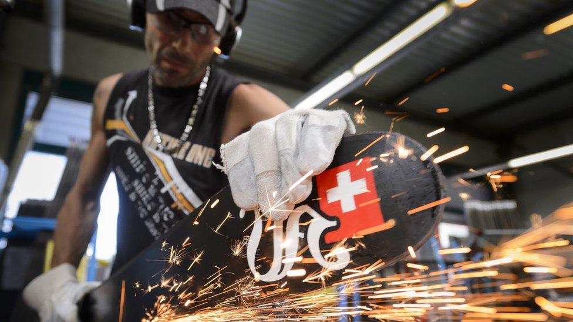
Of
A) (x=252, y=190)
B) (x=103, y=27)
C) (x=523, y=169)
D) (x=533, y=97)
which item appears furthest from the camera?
(x=523, y=169)

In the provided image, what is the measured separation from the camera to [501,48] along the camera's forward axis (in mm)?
3482

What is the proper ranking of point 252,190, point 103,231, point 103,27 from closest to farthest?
point 252,190, point 103,231, point 103,27

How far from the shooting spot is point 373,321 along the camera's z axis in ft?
3.56

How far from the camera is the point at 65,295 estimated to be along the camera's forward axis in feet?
4.19

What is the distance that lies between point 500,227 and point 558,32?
2336 millimetres

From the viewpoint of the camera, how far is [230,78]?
1.41m

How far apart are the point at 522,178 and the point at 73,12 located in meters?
6.86

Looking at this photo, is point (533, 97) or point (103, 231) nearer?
point (103, 231)

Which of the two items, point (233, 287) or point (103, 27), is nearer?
point (233, 287)

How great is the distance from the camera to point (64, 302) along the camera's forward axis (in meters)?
1.25

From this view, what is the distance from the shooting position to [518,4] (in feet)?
9.67

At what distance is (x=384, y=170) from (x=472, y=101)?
4099 millimetres

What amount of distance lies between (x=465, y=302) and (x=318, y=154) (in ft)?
5.10

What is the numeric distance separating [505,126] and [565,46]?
40.5 inches

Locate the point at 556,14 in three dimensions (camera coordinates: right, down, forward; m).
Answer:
(2.27, -1.23, 3.11)

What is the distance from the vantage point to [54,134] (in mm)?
5398

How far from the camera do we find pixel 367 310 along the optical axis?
98cm

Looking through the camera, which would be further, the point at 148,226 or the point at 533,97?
the point at 533,97

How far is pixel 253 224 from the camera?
766 mm

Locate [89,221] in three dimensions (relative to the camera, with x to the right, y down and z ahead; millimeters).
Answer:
(-873, 271, 1638)

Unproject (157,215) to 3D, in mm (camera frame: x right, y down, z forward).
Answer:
(-461, 194, 1314)

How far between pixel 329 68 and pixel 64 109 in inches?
142
